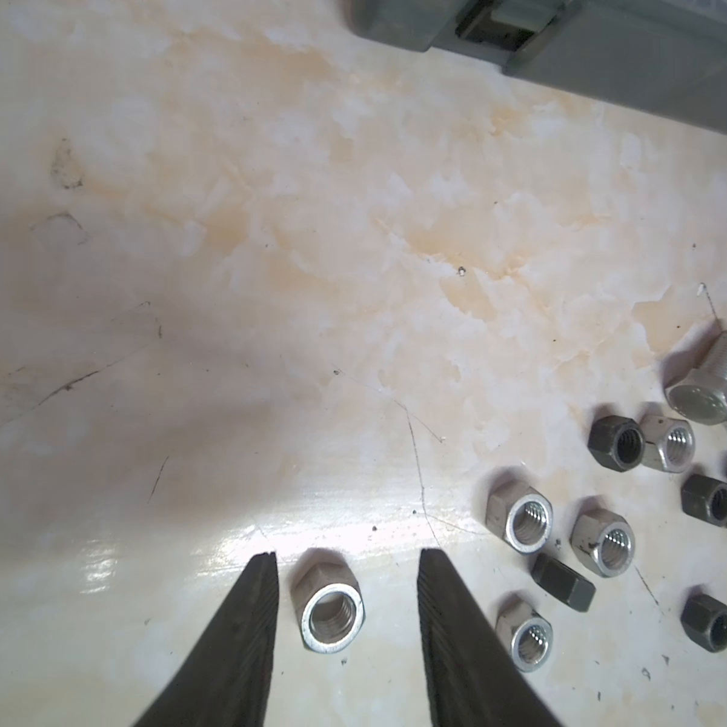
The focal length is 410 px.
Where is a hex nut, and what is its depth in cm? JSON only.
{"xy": [614, 435], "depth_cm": 18.0}
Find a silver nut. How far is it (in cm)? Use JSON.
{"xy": [602, 543], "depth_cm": 18.9}
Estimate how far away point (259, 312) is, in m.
0.144
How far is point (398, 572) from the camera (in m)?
0.163
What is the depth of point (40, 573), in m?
0.126
